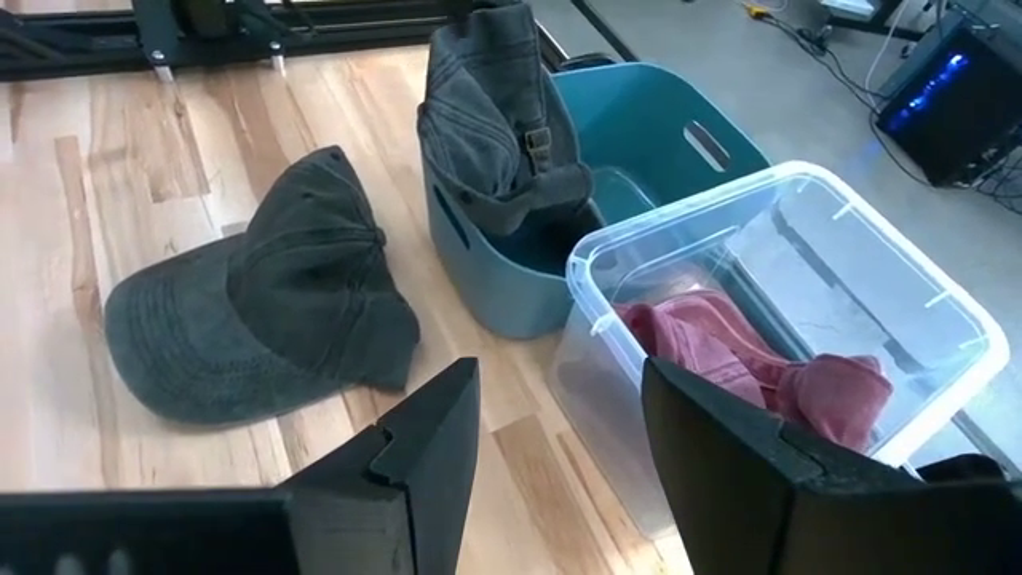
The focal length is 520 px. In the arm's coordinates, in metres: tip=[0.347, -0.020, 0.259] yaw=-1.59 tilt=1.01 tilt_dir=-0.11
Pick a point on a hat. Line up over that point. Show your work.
Hat: at (264, 320)
Going straight down, the gripper lands at: (474, 571)
Offset right in the picture ≈ -0.152 m
Offset up in the picture ≈ 0.136 m
Picture right, in the arm's axes = (cos(yaw), sin(yaw)) = (cos(-1.59), sin(-1.59)) = (-0.019, -1.000)
Picture up, in the arm's axes = (-sin(yaw), cos(yaw)) = (1.000, -0.019)
Move = offset right × picture right + offset up × picture up = -0.152 × (-0.019, -1.000) + 0.136 × (1.000, -0.019) = (0.139, 0.149) m
Target = tip + move = (0.347, -0.020) + (0.139, 0.149) = (0.486, 0.129) m
Distance to move = √(0.139² + 0.149²) = 0.204 m
Lined up before the move (within 0.02 m)? 0.204 ≥ 0.02, so no
